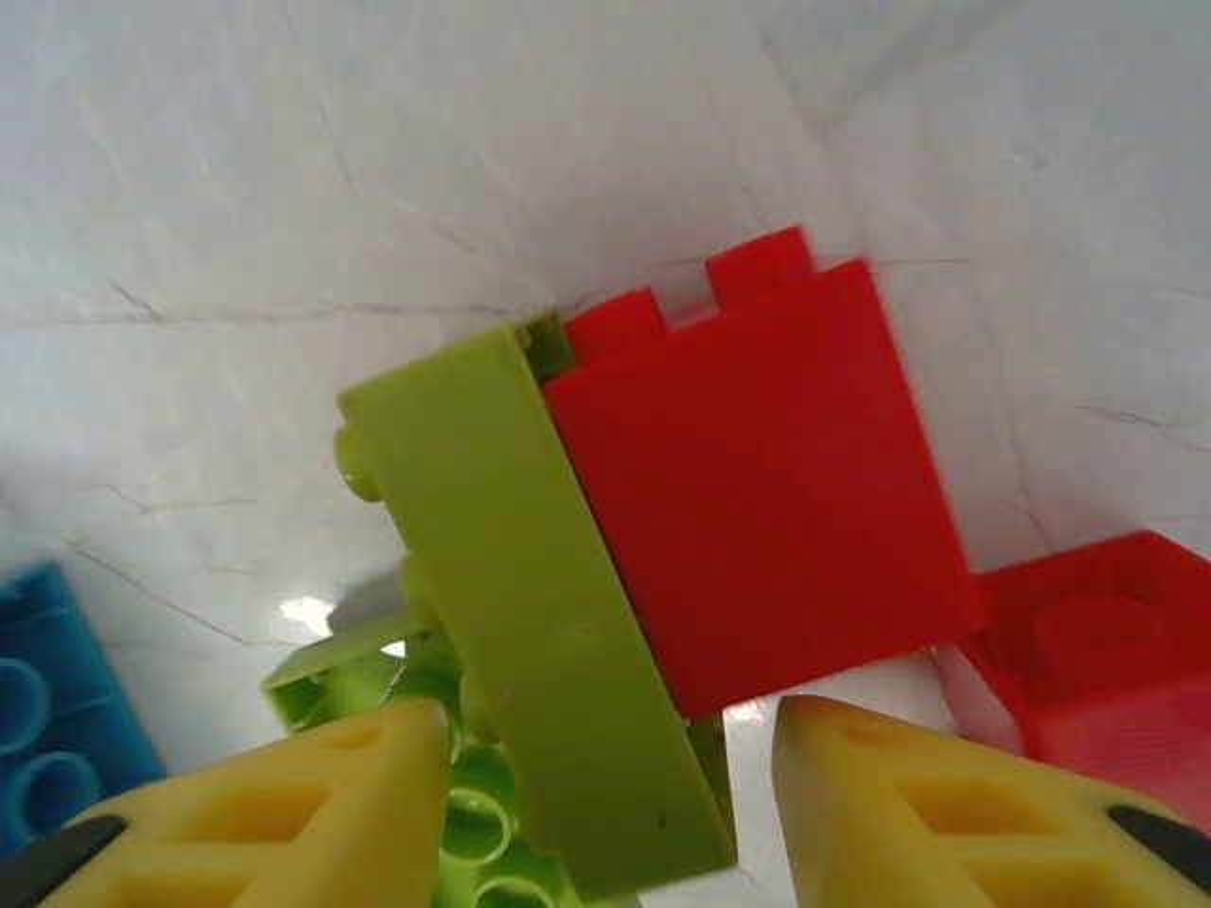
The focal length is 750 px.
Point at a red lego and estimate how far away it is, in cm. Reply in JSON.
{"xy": [746, 445], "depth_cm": 7.0}
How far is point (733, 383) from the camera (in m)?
0.069
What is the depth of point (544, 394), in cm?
7.0
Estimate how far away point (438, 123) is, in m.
0.095
